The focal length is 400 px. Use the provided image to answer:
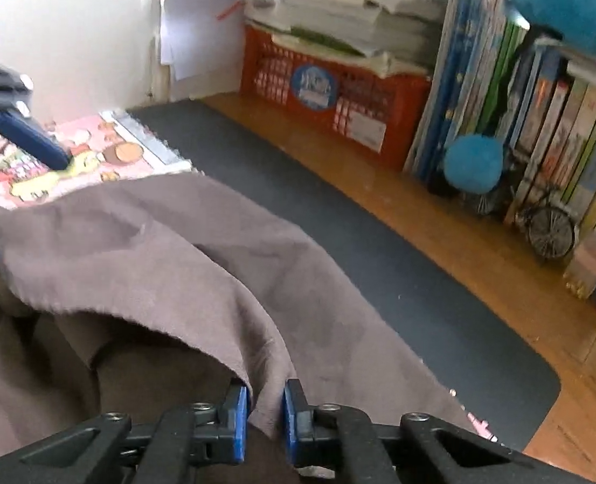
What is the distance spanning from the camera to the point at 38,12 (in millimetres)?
431

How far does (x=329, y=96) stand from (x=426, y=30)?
0.19m

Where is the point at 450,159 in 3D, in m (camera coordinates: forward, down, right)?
(0.474, -0.107, 0.189)

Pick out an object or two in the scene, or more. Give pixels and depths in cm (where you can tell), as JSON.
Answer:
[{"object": "cartoon-print sheet", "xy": [87, 164], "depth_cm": 44.6}, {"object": "garment", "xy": [177, 267]}]

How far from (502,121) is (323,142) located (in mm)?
259

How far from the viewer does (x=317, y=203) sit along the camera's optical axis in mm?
445

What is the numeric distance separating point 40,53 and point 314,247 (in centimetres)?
51.9

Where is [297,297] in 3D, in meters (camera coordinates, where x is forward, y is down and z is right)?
(0.277, 0.038, 0.000)

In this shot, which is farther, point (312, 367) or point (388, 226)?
point (388, 226)

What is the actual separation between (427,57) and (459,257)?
0.28 metres

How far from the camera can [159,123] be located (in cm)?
57.6

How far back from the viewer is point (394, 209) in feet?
1.54

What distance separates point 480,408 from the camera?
260 millimetres

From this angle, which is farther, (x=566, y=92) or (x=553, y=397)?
(x=566, y=92)

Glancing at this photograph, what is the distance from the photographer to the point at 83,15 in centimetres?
48.5

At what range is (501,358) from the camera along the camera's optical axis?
0.998 ft

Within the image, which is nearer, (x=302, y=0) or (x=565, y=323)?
(x=565, y=323)

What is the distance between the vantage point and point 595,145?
0.38m
